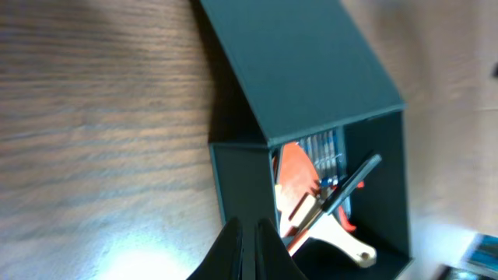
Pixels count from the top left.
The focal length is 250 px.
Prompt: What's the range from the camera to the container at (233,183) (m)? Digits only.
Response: 0.21

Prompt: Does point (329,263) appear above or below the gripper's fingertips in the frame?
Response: below

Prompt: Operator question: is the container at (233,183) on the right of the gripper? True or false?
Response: false

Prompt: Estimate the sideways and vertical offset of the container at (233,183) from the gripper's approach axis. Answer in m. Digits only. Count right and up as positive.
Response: (-0.01, -0.05)

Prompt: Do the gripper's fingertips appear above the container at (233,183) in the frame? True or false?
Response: false

